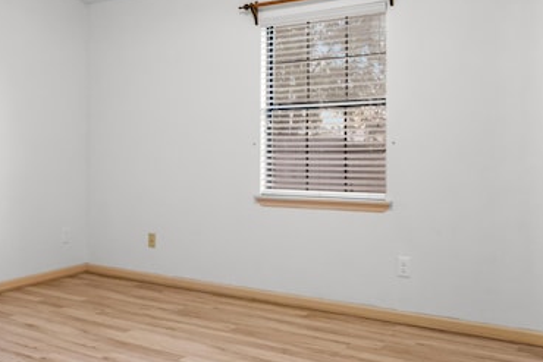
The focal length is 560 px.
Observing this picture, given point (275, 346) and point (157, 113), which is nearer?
point (275, 346)

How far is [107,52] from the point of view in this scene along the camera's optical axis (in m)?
4.54

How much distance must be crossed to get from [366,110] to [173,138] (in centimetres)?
149

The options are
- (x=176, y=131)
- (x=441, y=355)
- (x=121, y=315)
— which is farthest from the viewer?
(x=176, y=131)

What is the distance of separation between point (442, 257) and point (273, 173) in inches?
47.9

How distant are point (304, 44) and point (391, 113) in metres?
0.77

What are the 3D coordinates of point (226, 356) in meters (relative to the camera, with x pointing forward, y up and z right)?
(2.76, -0.87, -0.23)

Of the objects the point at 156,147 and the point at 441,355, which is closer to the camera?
the point at 441,355

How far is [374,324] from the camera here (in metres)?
3.42

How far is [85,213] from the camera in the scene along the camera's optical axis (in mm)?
4680

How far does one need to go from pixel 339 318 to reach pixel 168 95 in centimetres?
206

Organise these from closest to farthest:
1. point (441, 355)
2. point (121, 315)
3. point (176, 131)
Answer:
point (441, 355) < point (121, 315) < point (176, 131)

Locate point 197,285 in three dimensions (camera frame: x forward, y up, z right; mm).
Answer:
(4132, -774, -556)

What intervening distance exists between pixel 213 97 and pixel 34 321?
1956 mm

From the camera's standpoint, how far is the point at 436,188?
336cm

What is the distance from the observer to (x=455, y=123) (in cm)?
331

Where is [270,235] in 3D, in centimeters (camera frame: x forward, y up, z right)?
(387, -37, -1)

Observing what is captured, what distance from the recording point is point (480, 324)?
3.25 m

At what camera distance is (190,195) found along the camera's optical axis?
4.18m

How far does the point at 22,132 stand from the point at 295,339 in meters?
2.58

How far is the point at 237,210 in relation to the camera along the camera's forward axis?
399 cm

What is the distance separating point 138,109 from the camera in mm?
4396
